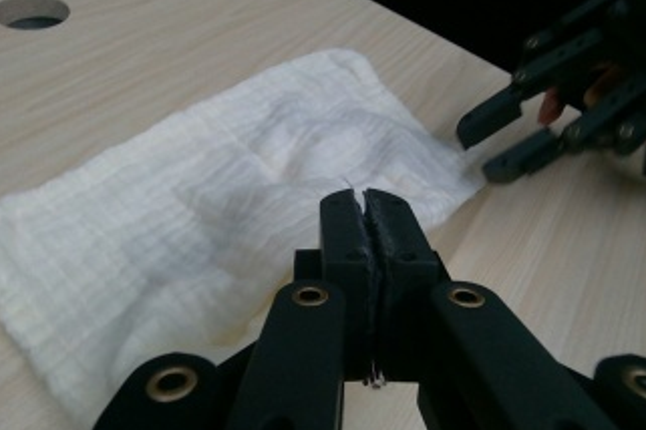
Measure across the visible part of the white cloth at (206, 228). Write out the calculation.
True size ≈ 26.7 cm
Edges: (10, 333), (413, 119)
Size in pixels = √((413 − 10)² + (333 − 119)²) = 456 px
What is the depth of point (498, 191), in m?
0.290
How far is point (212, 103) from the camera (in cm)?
29.3
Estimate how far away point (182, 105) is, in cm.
28.7
